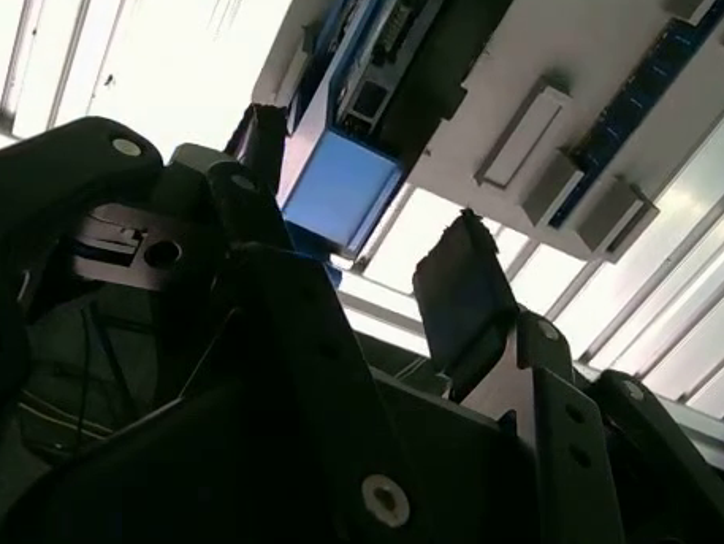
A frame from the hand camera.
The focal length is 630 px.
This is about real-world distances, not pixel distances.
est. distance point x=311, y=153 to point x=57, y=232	7.6 centimetres
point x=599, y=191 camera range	32.8 centimetres
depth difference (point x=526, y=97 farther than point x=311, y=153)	14.9 centimetres
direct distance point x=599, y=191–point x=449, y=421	26.7 centimetres
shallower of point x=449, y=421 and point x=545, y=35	Point x=449, y=421
